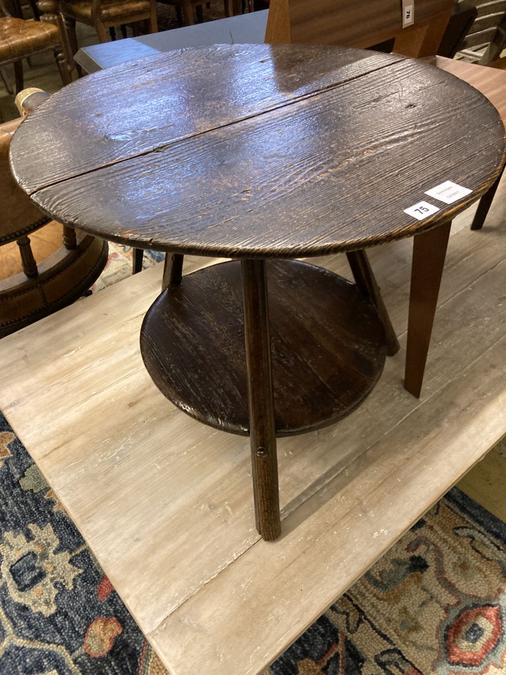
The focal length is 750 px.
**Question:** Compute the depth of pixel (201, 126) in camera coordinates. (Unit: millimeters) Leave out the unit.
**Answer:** 1180

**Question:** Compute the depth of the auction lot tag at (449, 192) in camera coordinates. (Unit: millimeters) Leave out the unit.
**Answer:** 1002

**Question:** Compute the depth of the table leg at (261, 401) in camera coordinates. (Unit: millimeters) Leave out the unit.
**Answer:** 1147

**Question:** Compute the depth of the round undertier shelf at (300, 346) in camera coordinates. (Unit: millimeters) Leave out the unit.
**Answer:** 1490

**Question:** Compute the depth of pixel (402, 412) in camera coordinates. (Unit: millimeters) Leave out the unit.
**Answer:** 1483

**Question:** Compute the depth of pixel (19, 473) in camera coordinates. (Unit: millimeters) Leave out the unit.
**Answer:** 1599

